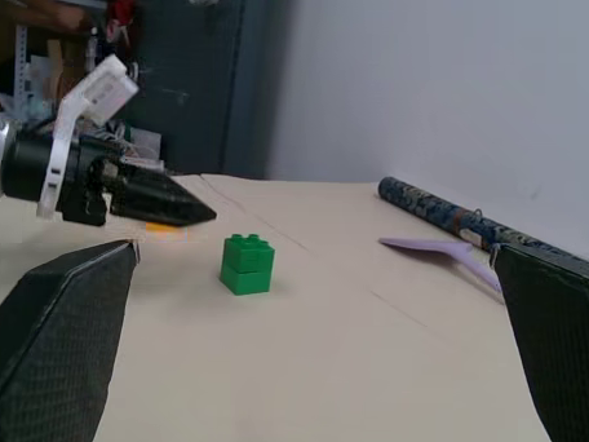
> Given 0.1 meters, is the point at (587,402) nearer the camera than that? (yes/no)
Yes.
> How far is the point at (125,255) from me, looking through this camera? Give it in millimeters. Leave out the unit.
95
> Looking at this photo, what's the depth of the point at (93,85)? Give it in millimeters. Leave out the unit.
351
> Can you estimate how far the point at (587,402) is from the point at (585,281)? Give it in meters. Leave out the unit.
0.017
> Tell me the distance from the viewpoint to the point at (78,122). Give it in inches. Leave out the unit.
14.1
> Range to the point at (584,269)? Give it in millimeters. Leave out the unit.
78
